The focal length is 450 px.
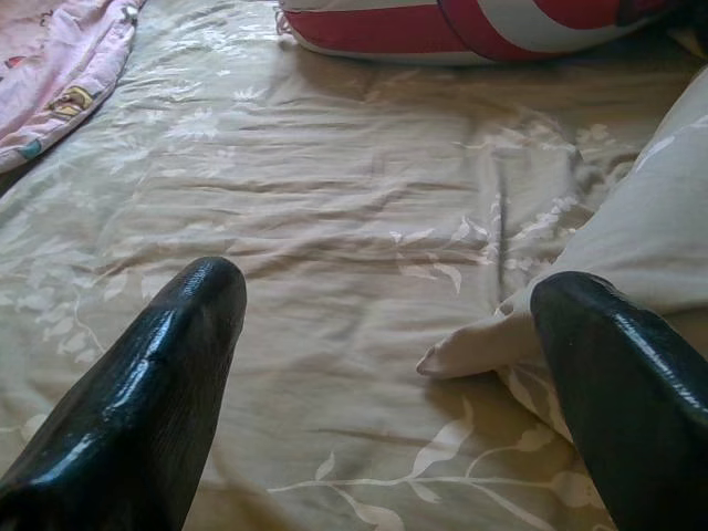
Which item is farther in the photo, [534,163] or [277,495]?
[534,163]

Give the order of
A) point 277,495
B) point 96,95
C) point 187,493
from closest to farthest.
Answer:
1. point 187,493
2. point 277,495
3. point 96,95

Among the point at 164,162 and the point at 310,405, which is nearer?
the point at 310,405

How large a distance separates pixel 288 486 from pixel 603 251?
239 millimetres

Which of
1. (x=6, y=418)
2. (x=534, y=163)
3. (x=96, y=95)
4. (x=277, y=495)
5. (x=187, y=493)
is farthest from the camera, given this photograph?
(x=96, y=95)

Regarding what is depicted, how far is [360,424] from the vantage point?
0.965ft

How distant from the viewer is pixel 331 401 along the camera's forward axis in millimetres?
305

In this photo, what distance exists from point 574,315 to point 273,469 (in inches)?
9.54

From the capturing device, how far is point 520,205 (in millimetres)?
433

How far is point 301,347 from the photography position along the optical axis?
33.4 cm

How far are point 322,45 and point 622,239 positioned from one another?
52.8 centimetres

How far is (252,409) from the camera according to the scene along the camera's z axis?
0.302m

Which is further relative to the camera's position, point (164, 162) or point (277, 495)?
point (164, 162)

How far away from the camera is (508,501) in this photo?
10.24 inches

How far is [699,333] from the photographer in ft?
0.748

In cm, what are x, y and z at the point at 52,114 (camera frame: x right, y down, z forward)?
(-38.2, -19.2, 55.5)

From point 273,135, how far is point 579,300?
50.9cm

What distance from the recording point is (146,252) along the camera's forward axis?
1.358ft

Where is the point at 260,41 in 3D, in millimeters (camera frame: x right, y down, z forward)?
(-159, -375, 734)

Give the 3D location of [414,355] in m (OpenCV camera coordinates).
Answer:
(0.043, 0.066, 0.327)

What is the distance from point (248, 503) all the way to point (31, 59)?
715 mm

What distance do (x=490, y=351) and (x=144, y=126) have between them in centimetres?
51.9

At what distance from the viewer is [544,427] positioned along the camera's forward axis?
11.18 inches
